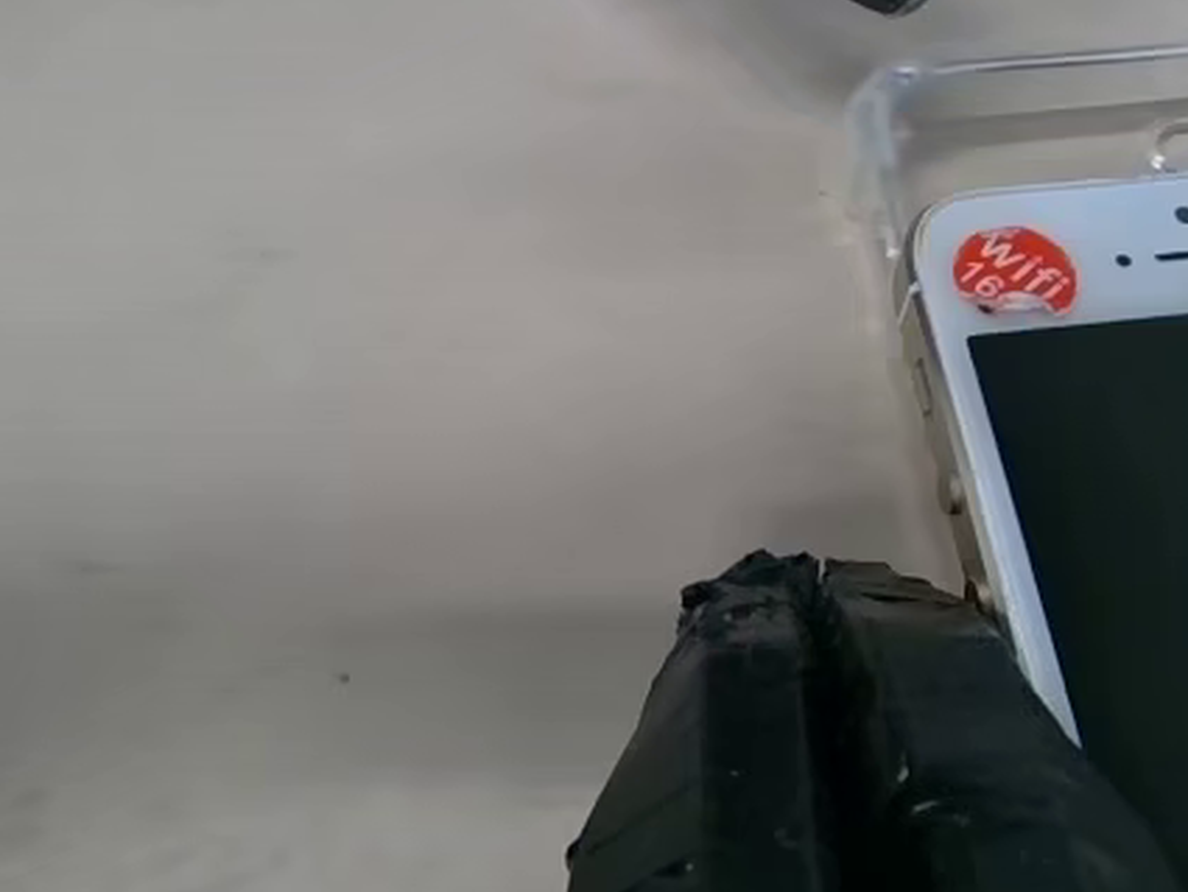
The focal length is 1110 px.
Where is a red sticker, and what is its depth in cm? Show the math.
Location: (1007, 269)
Opposite edges: (954, 264), (1074, 273)
Span in the image = sqrt((1074 - 954)^2 + (273 - 264)^2) = 120 px
True span ≈ 1.2 cm
Depth = focal length * true span / span in the image = 1110 * 1.2 / 120 = 11.1 cm
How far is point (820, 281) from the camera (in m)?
0.11
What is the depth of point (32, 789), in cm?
8.8
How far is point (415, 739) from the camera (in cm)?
9.1
